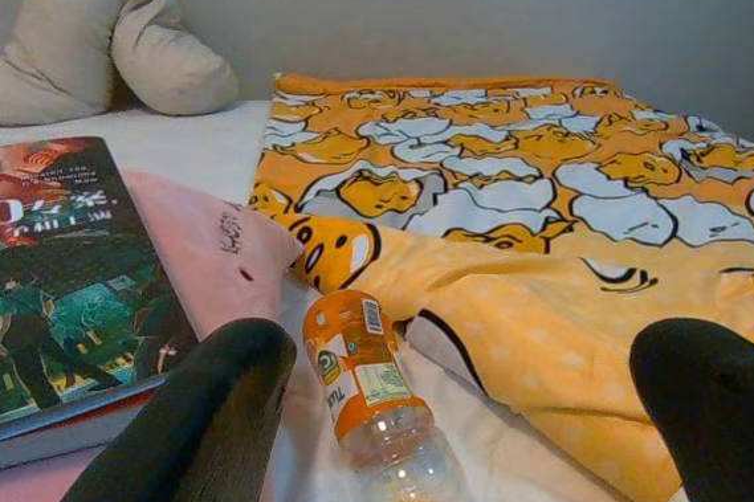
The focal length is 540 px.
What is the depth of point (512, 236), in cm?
54.1
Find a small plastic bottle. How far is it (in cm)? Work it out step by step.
Location: (384, 441)
Edge pixels: (352, 467), (440, 430)
Apparent size = sqrt((440 - 352)^2 + (467 - 430)^2) = 95 px
Physical size ≈ 5.2 cm
Distance = focal length * physical size / apparent size = 540 * 5.2 / 95 = 29.6 cm
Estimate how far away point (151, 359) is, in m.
0.180
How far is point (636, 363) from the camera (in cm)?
10.0
